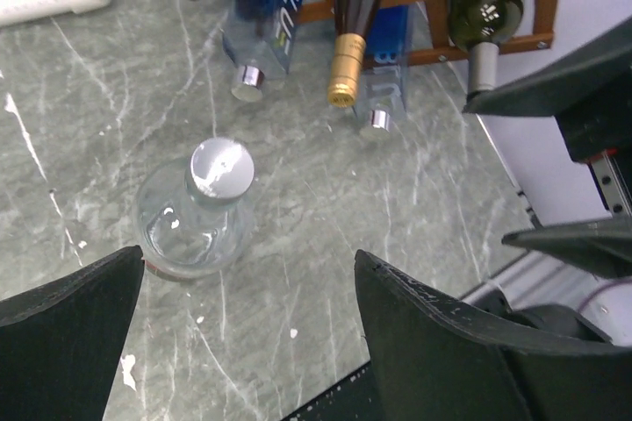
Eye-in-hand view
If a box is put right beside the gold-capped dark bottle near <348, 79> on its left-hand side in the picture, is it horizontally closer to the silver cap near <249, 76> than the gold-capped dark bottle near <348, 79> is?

Yes

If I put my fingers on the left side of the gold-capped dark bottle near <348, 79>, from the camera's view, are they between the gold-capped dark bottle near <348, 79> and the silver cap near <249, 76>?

Yes

